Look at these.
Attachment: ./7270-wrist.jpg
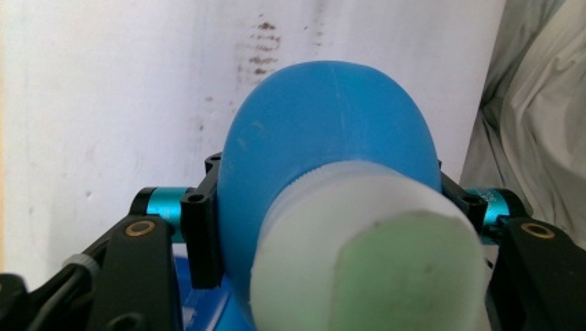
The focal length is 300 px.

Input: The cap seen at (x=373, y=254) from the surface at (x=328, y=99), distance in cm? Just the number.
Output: 4.5
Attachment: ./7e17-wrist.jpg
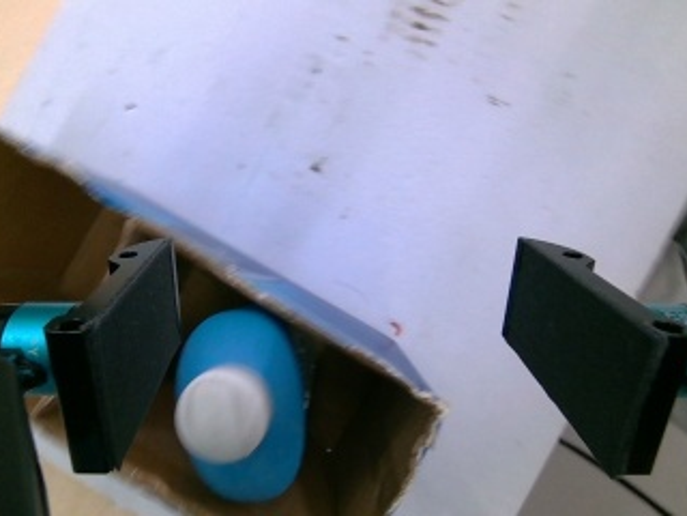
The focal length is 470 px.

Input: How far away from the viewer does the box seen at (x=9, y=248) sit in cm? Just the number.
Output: 27.0
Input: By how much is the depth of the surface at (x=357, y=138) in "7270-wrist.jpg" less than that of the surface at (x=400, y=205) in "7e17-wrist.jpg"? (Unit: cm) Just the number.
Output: 28.1
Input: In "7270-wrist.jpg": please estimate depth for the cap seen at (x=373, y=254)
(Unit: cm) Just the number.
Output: 5.1
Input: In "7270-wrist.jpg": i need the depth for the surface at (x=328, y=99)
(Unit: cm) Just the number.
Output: 8.2
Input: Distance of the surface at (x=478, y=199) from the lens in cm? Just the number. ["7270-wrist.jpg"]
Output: 8.7
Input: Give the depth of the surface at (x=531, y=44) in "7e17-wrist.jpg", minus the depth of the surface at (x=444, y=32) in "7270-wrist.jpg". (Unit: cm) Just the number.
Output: 5.6
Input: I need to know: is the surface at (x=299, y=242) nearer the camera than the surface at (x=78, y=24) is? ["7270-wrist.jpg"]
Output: yes
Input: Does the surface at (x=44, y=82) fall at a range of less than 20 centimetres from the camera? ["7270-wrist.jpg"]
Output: no
